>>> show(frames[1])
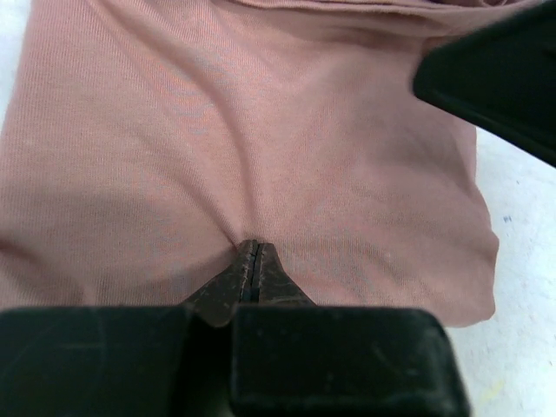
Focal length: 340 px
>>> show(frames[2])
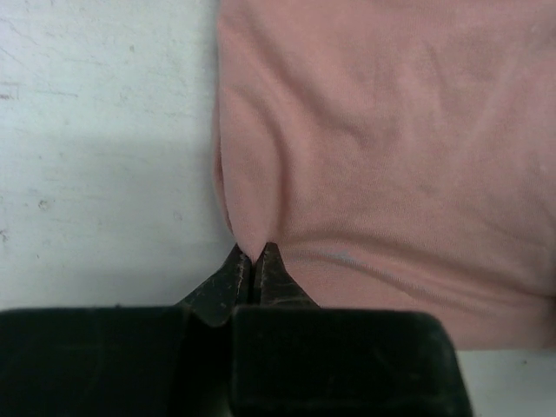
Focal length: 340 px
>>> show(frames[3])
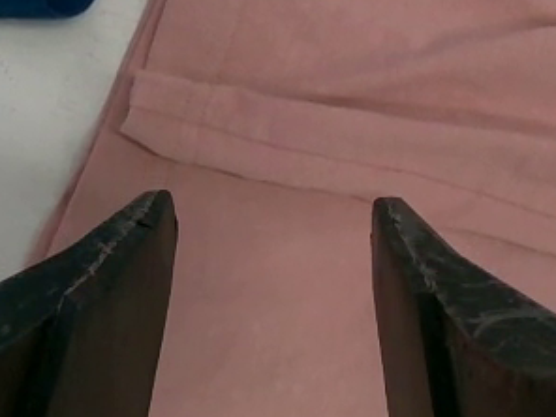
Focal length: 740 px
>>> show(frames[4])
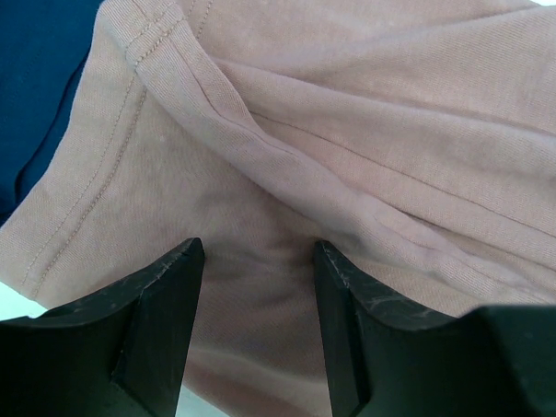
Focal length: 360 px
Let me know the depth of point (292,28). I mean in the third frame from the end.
about 13.0 cm
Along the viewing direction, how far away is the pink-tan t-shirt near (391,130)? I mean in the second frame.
about 14.0 cm
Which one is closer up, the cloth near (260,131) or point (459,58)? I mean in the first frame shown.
point (459,58)
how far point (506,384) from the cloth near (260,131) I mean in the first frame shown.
about 21.7 cm
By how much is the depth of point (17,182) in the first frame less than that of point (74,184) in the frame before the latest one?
13.7 cm
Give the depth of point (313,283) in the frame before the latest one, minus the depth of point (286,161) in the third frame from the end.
12.3 cm
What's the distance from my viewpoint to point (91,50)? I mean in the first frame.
about 12.5 cm
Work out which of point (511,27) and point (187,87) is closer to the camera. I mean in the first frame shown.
point (511,27)
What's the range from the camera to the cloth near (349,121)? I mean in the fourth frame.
about 15.2 cm
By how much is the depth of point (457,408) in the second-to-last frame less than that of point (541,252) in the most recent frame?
7.7 cm
